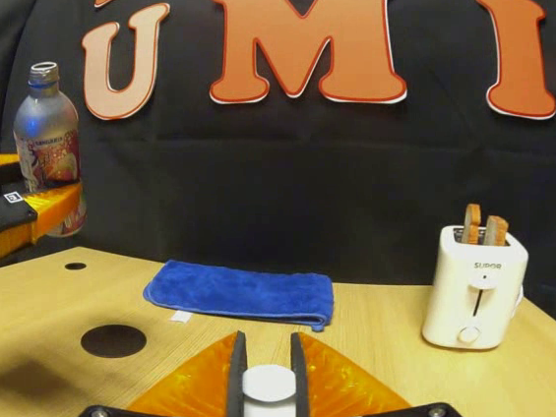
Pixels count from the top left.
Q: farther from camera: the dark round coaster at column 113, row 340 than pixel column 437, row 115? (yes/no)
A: No.
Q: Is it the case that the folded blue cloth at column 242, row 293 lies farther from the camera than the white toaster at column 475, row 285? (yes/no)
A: Yes.
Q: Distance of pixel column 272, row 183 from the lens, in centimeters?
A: 57.6 cm.
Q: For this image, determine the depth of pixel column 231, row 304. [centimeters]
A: 48.8 cm.
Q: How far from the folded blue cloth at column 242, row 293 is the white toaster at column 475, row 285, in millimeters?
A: 370 mm.
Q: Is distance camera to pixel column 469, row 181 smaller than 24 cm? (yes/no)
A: No.
